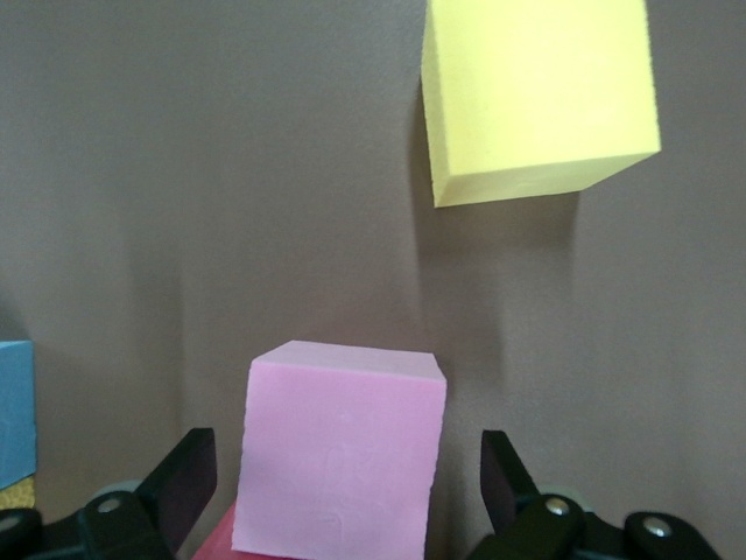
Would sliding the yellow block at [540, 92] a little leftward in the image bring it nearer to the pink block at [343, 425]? yes
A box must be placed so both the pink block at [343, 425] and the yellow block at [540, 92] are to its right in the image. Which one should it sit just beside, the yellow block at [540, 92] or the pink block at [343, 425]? the pink block
